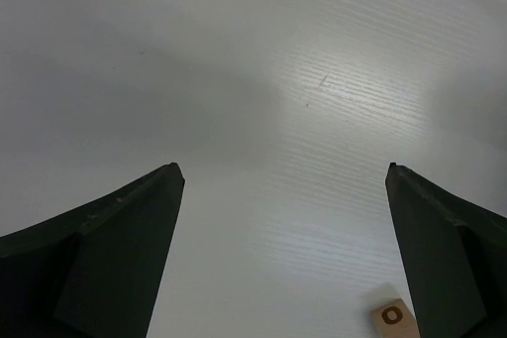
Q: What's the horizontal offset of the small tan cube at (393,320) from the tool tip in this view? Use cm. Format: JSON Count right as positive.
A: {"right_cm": 8.3}
